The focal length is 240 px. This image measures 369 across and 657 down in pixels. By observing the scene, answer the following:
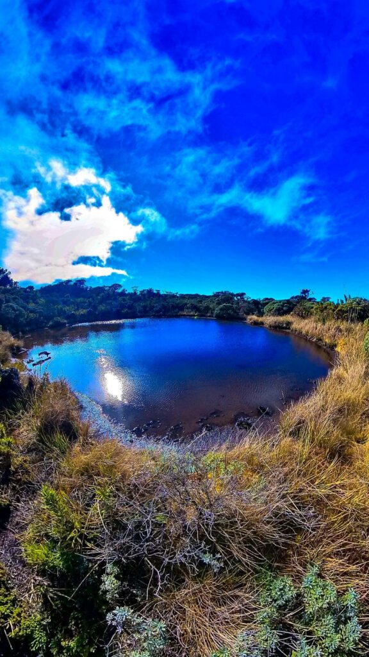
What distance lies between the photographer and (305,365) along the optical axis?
9.07m

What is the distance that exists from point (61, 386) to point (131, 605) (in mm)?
4980

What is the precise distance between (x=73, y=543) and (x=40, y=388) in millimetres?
4170

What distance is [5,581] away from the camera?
208 centimetres

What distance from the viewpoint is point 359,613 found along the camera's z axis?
5.39ft

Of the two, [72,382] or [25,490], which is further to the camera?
[72,382]

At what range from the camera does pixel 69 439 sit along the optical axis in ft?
13.4

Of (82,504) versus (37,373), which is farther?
(37,373)

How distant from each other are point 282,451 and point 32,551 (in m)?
2.94

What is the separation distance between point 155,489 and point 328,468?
7.16ft

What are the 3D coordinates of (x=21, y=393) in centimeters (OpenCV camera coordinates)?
(-336, 134, 492)

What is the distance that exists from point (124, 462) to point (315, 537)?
7.14 ft

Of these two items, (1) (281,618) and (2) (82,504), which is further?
(2) (82,504)

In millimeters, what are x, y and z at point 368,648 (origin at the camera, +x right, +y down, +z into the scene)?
(1173, 2033, 1520)

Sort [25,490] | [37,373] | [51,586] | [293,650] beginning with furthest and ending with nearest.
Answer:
[37,373], [25,490], [51,586], [293,650]

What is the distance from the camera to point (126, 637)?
1649 millimetres

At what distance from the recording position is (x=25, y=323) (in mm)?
17375

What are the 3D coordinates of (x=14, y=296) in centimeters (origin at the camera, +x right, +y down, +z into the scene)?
(-1463, -278, 2053)

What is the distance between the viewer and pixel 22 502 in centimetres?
288

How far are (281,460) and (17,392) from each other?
16.5ft

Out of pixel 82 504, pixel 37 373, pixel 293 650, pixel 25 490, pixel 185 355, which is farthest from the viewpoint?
pixel 185 355

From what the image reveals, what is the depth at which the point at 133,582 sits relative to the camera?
2016mm

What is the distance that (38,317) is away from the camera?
61.8 feet
